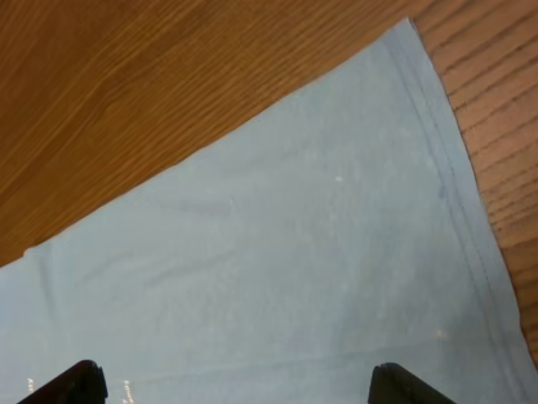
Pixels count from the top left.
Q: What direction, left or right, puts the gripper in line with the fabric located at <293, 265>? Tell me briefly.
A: Should be right.
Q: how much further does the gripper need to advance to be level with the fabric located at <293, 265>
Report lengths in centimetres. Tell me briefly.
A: Approx. 14.5 centimeters.
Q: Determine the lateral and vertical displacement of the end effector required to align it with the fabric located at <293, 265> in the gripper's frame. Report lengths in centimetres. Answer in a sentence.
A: Go 3.3 centimeters to the right and 5.0 centimeters down.
